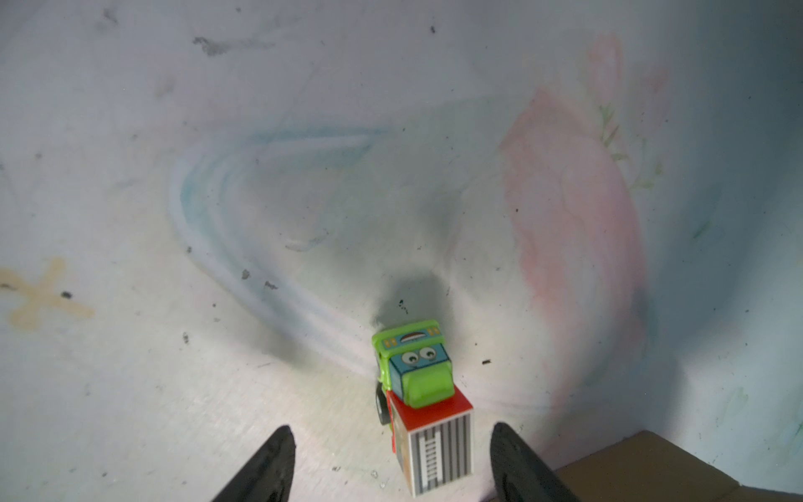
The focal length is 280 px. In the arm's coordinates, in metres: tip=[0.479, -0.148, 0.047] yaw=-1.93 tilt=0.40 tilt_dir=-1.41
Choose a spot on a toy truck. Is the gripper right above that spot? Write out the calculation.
Toy truck: at (421, 382)
Going straight down, the gripper lands at: (360, 374)
Gap right in the picture ≈ 0.015 m
Gap up in the picture ≈ 0.011 m (measured parallel to the ground, though from here the point appears below the landing spot)
Picture right, in the arm's axes = (cos(yaw), sin(yaw)) = (cos(-1.93), sin(-1.93)) = (-0.352, -0.936)
Picture up, in the arm's axes = (-sin(yaw), cos(yaw)) = (0.936, -0.352)
Move = gap right × picture right + gap up × picture up = 0.015 × (-0.352, -0.936) + 0.011 × (0.936, -0.352) = (0.005, -0.018) m
Target = tip + move = (0.479, -0.148) + (0.005, -0.018) = (0.484, -0.166) m
Length of the move = √(0.005² + (-0.018)²) = 0.019 m
Lined up (within 0.02 m)? 0.019 < 0.02, so yes
